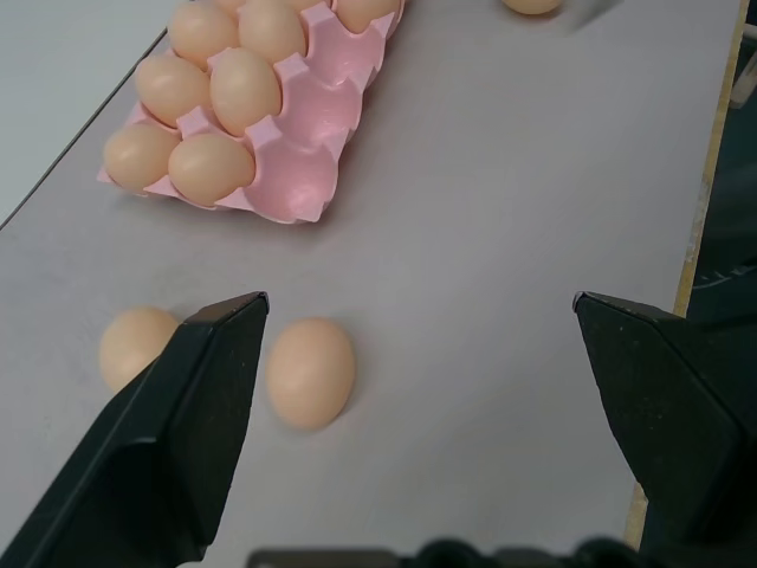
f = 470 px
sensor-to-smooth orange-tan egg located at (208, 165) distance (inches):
9.3
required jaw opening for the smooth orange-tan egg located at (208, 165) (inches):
1.6
